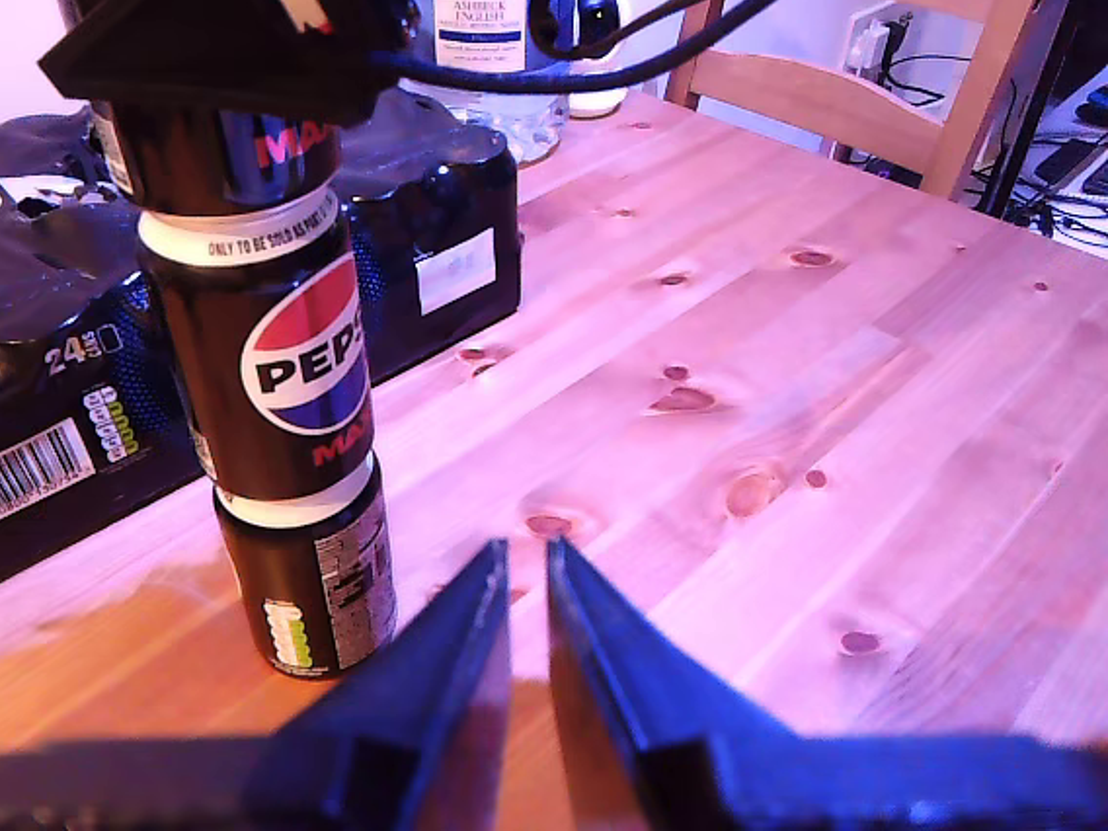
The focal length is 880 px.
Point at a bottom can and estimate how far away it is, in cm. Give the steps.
Position in the image: (313, 558)
Edge pixels: (241, 590), (389, 556)
Span in the image = √((389 − 241)² + (590 − 556)²) = 152 px
Actual span ≈ 6.0 cm
Depth = focal length × actual span ÷ span in the image = 880 × 6.0 ÷ 152 = 34.7 cm
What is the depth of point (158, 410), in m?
0.449
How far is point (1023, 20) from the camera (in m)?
0.711
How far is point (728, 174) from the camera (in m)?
0.763
